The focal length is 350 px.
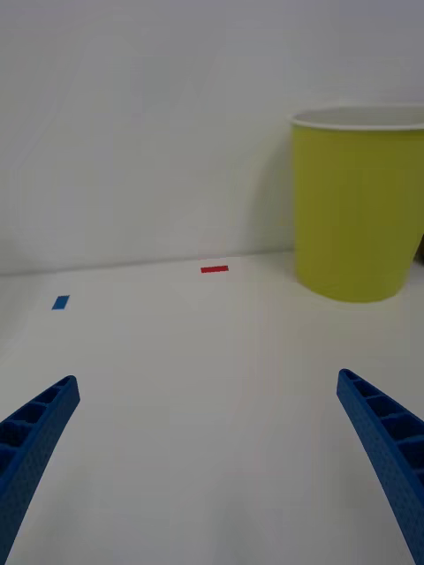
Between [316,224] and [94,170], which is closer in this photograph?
[316,224]

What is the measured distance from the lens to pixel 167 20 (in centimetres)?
43.3

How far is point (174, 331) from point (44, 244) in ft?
0.957

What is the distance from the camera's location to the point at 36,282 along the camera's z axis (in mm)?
574

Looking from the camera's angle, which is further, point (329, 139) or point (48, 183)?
point (48, 183)

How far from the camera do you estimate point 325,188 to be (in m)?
0.409

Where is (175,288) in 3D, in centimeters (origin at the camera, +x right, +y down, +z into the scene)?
(-5.5, 0.6, 53.8)

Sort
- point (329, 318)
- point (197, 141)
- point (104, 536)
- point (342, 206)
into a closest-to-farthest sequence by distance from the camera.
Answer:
point (104, 536) < point (342, 206) < point (329, 318) < point (197, 141)

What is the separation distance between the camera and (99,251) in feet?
1.939

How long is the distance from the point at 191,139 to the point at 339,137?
0.228m

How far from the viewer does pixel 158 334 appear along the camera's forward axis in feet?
1.460

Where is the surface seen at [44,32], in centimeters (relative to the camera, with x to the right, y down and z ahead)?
(-20.7, -31.4, 42.7)

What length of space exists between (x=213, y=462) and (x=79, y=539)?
112 millimetres

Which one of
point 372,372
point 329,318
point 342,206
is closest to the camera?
point 372,372

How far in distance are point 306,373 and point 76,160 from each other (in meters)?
0.434

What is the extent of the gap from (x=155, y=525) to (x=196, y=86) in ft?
1.643

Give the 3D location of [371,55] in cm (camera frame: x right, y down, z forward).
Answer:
(22.1, -31.6, 47.3)

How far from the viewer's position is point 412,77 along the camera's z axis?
0.492 m

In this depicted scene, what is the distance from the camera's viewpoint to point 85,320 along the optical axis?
47.8 centimetres

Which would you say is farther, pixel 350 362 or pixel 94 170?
pixel 94 170

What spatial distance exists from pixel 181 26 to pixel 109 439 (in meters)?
0.489

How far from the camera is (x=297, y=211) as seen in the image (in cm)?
47.5

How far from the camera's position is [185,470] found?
287mm
